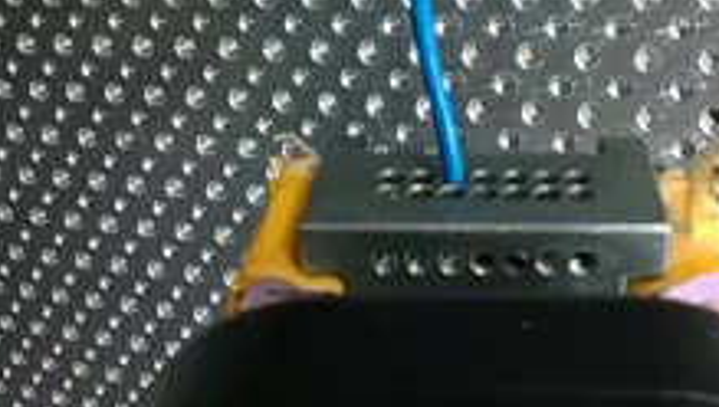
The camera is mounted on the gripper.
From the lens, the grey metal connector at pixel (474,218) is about 4.6 inches away.
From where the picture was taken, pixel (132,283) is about 18.0 inches away.
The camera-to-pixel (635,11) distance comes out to 11.7 inches.
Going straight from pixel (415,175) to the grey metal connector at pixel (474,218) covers 0.5 inches.
